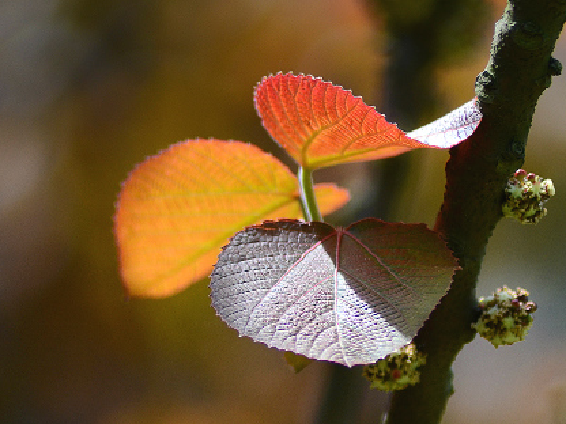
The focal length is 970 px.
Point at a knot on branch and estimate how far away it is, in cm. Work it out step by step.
Location: (396, 368)
Edges: (369, 381), (423, 356)
Size in the image = sqrt((423 - 369)^2 + (381 - 356)^2) = 60 px
Actual size: about 1.1 cm
Depth = focal length * actual size / size in the image = 970 * 1.1 / 60 = 17.8 cm
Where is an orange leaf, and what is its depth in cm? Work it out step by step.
Location: (200, 209)
Edges: (119, 248), (287, 169)
Size in the image = sqrt((287 - 119)^2 + (248 - 169)^2) = 186 px
Actual size: about 3.9 cm
Depth = focal length * actual size / size in the image = 970 * 3.9 / 186 = 20.3 cm
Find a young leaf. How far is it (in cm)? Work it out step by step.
Location: (332, 287)
Edges: (210, 290), (449, 281)
Size in the image = sqrt((449 - 210)^2 + (290 - 281)^2) = 239 px
Actual size: about 4.2 cm
Depth = focal length * actual size / size in the image = 970 * 4.2 / 239 = 17.0 cm
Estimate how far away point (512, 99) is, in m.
0.17
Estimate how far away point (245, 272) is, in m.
0.17
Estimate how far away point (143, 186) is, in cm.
20.0
